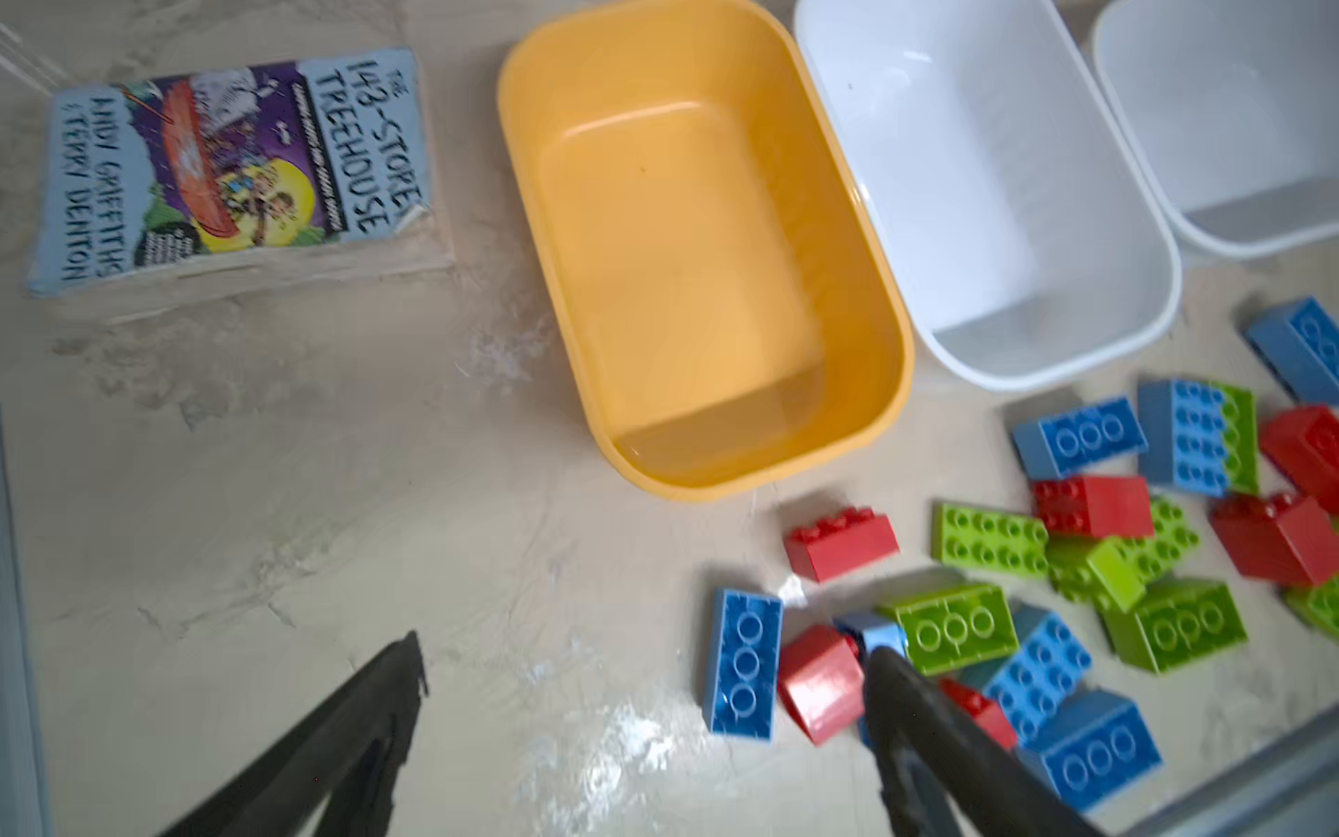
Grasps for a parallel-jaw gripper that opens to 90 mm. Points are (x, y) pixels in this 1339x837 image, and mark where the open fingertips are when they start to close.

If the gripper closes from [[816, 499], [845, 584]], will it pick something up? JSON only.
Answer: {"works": true}

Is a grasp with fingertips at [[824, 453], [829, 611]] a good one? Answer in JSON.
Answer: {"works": false, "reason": "blocked"}

